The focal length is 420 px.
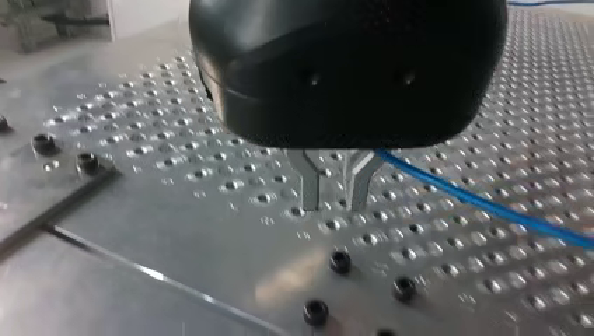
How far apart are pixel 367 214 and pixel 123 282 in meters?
0.12

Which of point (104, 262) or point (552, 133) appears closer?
point (104, 262)

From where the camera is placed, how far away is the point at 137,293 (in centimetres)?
17.2

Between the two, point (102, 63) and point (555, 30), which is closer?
point (102, 63)

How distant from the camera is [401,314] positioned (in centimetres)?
18.0

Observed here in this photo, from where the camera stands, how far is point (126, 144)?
9.76 inches

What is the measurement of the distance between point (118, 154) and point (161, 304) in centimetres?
10.7

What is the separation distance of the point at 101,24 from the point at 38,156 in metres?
2.06

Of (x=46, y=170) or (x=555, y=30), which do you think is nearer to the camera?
(x=46, y=170)

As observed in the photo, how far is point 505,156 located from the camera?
29.2 cm

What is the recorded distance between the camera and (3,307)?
6.26 inches

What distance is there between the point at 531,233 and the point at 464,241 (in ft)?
0.14

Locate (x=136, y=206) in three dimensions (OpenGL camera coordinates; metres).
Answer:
(-0.081, -0.012, -0.209)

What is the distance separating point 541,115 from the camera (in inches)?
13.82

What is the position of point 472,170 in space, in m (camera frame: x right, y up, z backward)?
(0.109, 0.007, -0.273)

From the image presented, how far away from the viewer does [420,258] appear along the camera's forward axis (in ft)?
0.68

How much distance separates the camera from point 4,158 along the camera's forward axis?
0.715 feet
